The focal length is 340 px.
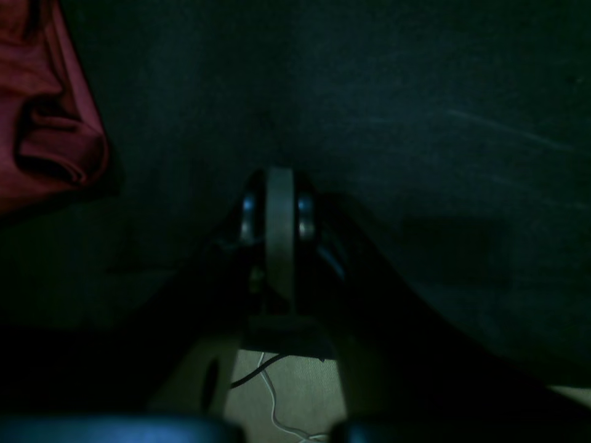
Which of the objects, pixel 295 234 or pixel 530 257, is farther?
pixel 530 257

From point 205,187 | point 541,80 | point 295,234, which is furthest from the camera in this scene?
point 205,187

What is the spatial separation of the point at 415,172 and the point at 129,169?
6.02 inches

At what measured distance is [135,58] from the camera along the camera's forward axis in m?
0.173

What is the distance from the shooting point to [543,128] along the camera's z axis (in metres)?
0.128

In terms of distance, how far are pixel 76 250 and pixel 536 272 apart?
258 millimetres

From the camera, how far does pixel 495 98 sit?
0.130m

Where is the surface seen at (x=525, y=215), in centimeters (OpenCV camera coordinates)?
(9.2, -0.3, 13.7)

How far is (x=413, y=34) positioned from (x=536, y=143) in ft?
0.207

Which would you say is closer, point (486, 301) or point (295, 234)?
point (295, 234)

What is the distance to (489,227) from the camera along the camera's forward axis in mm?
142

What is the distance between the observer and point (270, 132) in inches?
6.30

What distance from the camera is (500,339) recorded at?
15.2 centimetres

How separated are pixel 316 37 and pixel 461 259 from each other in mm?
114

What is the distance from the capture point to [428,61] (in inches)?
5.28

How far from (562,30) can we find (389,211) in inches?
3.44

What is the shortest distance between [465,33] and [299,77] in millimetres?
66

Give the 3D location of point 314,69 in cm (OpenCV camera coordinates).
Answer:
(0.8, -6.6, 14.7)

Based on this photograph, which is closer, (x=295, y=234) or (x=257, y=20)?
(x=295, y=234)

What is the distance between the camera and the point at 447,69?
0.436 ft

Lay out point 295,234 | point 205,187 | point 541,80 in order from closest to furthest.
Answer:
1. point 295,234
2. point 541,80
3. point 205,187

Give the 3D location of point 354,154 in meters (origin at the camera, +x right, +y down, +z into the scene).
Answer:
(0.026, -0.030, 0.151)

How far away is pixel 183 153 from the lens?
0.177 meters
